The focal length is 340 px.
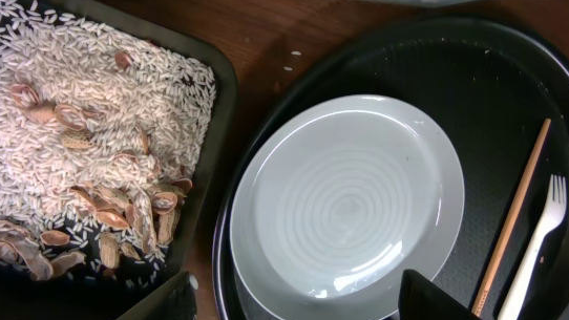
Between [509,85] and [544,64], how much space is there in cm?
3.2

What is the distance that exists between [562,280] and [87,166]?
1.451ft

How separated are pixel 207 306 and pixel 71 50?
0.651 feet

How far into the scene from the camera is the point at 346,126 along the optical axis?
0.822ft

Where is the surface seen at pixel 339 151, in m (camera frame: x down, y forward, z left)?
(-0.006, 0.255, -0.042)

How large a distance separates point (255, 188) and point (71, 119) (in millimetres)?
120

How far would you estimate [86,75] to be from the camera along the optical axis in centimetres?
20.5

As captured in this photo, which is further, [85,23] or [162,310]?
[85,23]

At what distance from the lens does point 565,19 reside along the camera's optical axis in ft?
0.913

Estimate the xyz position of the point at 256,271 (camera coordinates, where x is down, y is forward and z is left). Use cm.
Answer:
(8.6, 26.1, 2.1)

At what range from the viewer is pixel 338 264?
0.917 ft

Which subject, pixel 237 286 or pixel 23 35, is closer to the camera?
pixel 23 35

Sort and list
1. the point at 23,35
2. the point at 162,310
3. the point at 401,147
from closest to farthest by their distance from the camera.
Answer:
the point at 162,310
the point at 23,35
the point at 401,147

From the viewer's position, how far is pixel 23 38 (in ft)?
0.650

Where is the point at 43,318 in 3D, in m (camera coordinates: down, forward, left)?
(0.095, 0.207, 0.144)

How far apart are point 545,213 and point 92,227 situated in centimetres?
38.6

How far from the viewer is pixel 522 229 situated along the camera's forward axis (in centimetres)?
31.7

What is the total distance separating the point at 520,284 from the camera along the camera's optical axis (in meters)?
0.322

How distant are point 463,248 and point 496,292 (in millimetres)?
72

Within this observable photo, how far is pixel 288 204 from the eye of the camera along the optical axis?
0.841 ft

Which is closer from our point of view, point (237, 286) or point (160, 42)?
point (160, 42)

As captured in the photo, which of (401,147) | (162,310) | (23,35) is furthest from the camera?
(401,147)

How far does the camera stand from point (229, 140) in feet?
0.787
